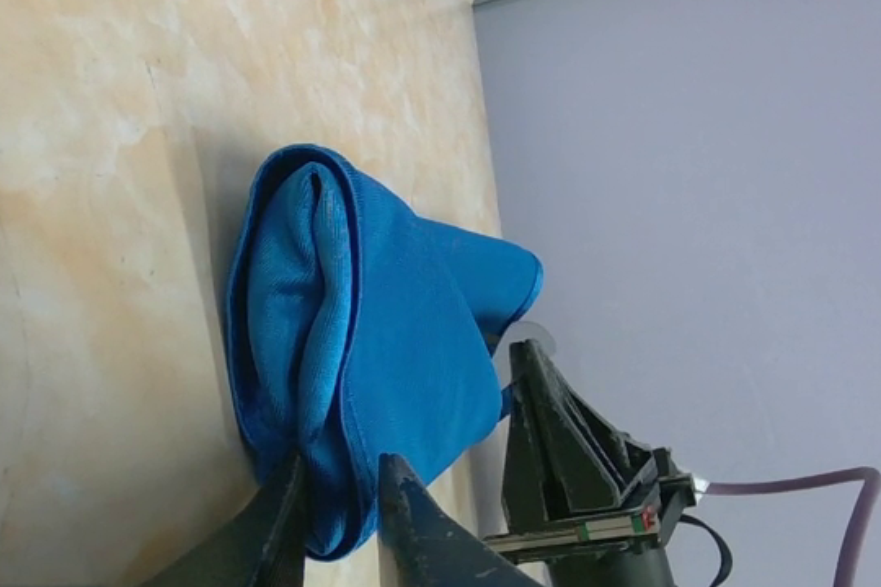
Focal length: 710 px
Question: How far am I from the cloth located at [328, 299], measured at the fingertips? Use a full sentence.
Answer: Right now, the cloth located at [328, 299] is 3.7 cm from the gripper tips.

